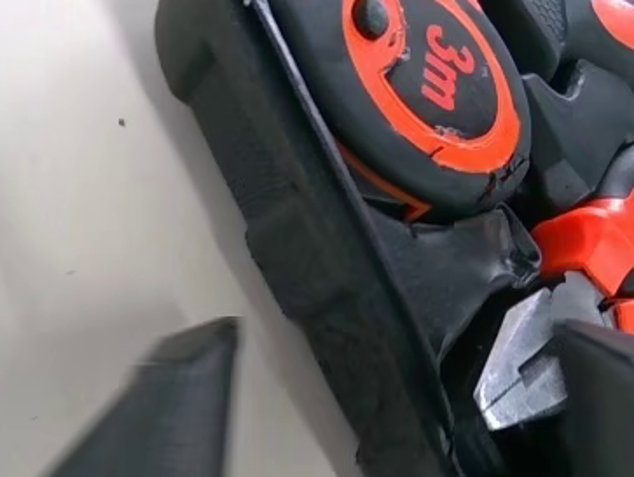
(1) Camera-to-point at (409, 212) range?
A. 12cm
B. 33cm
C. 20cm
D. 7cm
Solution: A
(2) Camera-to-point at (385, 418) range?
A. 11cm
B. 5cm
Solution: A
(3) Camera-to-point at (182, 261) range?
A. 6cm
B. 58cm
C. 12cm
D. 27cm
Solution: C
(4) Camera-to-point at (318, 4) range?
A. 4cm
B. 6cm
C. 8cm
D. 12cm
Solution: D
